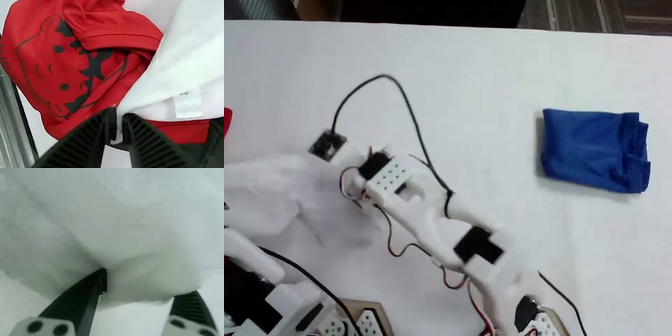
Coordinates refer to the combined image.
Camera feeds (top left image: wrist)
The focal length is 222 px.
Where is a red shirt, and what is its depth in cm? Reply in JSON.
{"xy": [65, 63], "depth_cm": 25.0}
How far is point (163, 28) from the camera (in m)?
0.261
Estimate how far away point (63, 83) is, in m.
0.252
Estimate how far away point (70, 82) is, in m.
0.251
